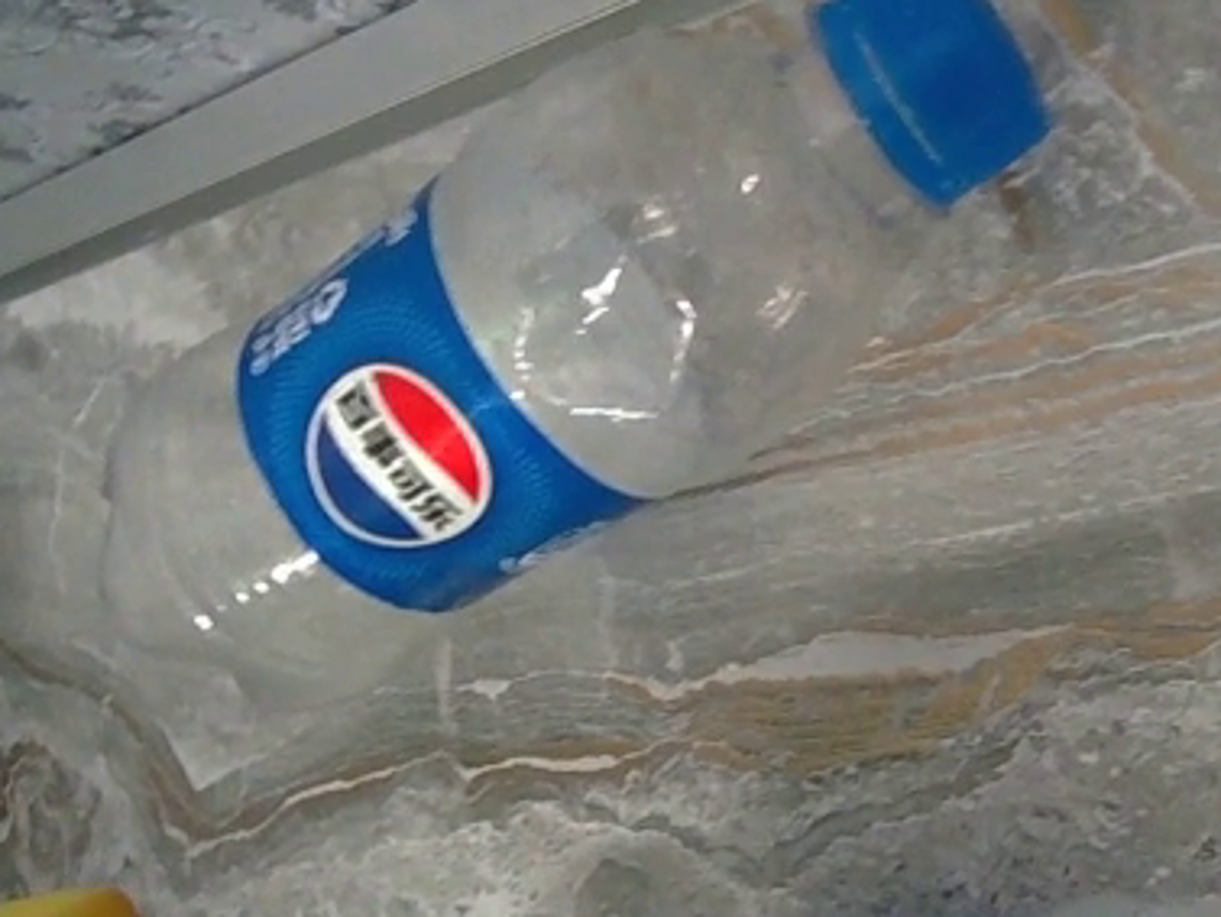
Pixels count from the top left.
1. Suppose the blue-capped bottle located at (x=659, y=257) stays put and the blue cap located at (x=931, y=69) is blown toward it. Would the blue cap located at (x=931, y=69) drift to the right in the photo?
No.
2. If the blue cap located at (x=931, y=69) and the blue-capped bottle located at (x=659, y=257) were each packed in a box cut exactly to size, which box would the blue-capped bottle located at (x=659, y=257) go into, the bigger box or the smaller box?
The bigger box.
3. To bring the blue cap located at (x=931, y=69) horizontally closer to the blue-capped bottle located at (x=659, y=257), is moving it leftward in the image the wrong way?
No.
